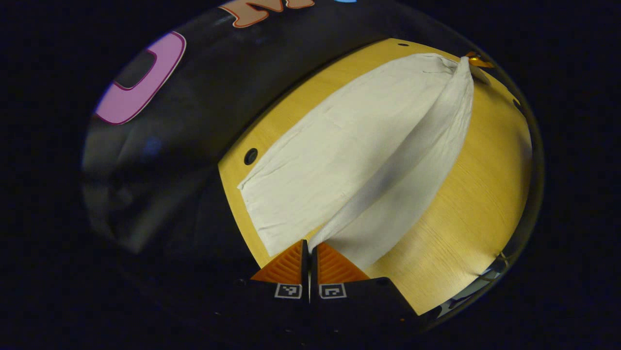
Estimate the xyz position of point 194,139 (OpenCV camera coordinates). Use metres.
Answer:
(-0.302, -0.115, 0.313)

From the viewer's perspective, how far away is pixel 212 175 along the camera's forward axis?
17.45 inches

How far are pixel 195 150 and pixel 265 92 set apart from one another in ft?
0.87

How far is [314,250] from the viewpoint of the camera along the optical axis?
117 mm

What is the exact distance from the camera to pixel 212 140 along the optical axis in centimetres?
35.5

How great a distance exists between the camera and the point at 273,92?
0.35 metres

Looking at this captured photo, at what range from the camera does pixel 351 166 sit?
0.755ft

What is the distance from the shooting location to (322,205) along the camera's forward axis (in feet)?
0.78

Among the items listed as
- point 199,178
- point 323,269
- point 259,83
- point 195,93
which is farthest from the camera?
point 199,178

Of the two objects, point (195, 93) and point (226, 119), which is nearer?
point (195, 93)

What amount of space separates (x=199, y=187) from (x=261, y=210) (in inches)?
12.46

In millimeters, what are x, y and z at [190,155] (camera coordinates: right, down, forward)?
(-338, -71, 340)

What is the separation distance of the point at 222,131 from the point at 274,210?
0.28 metres

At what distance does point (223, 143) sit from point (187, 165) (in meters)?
0.14

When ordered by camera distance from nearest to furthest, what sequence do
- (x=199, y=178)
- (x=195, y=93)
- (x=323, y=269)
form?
(x=323, y=269), (x=195, y=93), (x=199, y=178)

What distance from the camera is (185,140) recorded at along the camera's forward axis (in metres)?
0.29

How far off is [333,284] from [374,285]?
22 millimetres

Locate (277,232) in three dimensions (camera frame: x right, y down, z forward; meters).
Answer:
(-0.059, 0.112, 0.264)

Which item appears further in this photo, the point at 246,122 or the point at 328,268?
the point at 246,122

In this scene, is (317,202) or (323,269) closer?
(323,269)

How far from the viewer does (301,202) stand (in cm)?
25.8

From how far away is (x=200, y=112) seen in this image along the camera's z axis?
0.27m

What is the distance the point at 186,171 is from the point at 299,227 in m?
0.40
